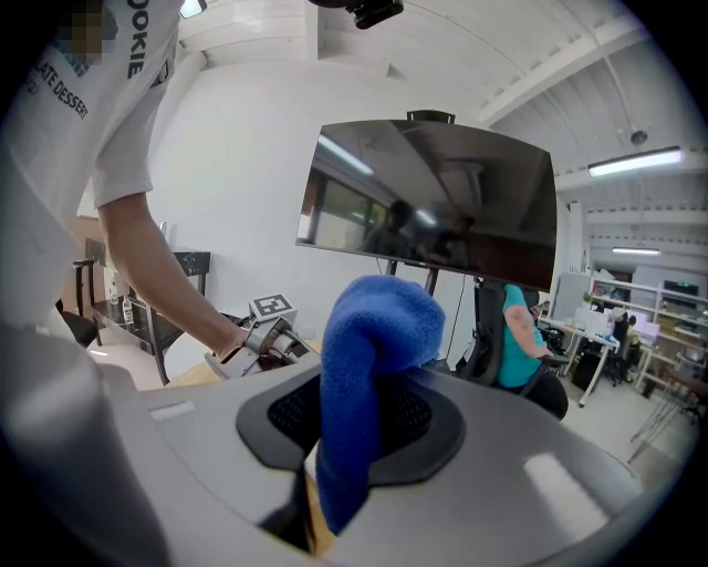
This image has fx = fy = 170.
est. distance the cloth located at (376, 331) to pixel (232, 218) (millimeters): 1322
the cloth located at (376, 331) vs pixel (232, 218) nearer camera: cloth located at (376, 331)
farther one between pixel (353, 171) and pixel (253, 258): pixel (253, 258)
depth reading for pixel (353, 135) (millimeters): 683
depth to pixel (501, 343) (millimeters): 674
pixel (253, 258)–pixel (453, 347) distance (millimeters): 1676
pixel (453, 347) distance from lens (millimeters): 1222
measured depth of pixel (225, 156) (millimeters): 915
